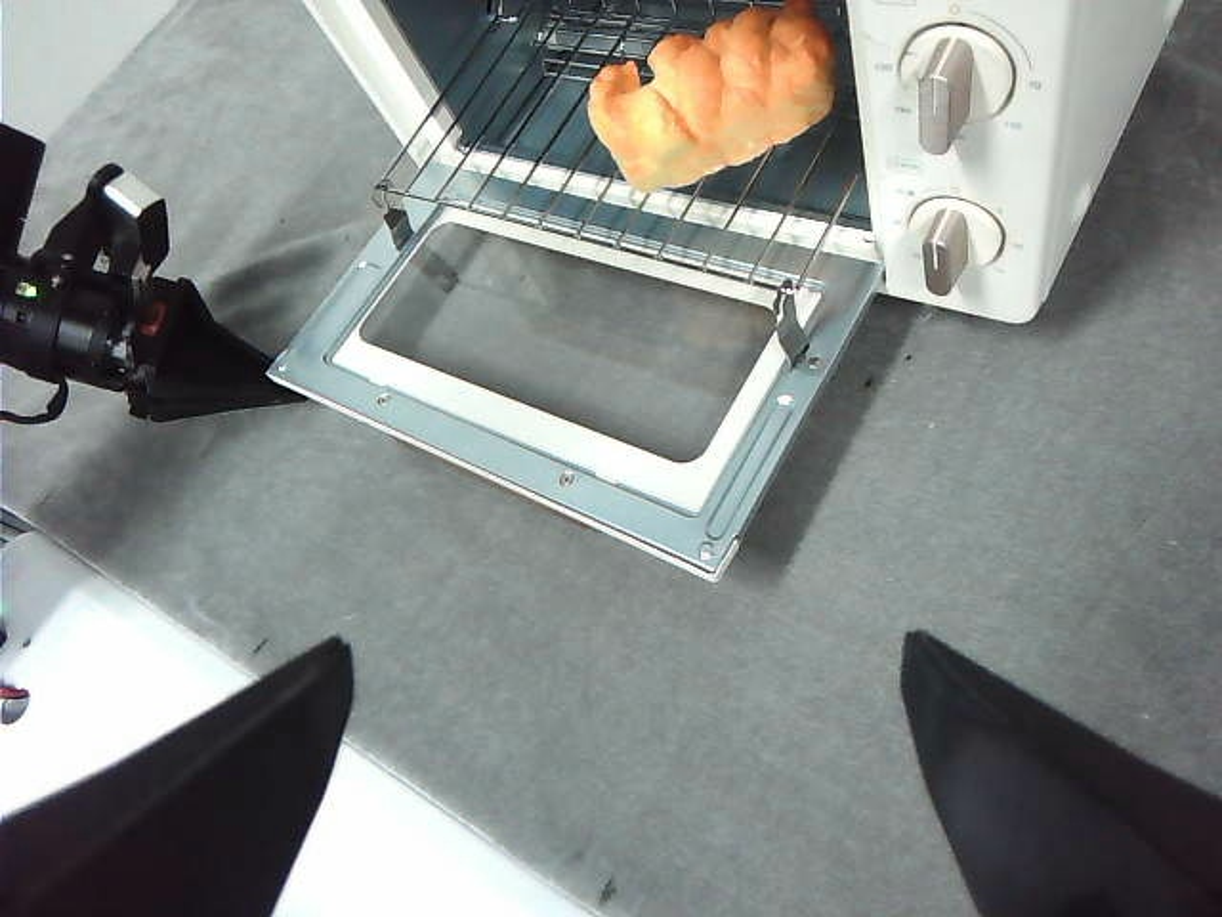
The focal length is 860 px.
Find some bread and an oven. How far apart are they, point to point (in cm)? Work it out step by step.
Bread: pixel (732, 94), depth ≈ 35.1 cm
Oven: pixel (608, 348), depth ≈ 46.5 cm
Gap in the image plane ≈ 10.3 cm
Depth gap = 46.5 − 35.1 = 11.4 cm
Straight-line distance = √(gap in the image plane² + depth gap²) = √(10.3² + 11.4²) = 15.4 cm
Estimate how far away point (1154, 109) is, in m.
0.425
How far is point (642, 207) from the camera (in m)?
0.450
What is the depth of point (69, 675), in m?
0.468
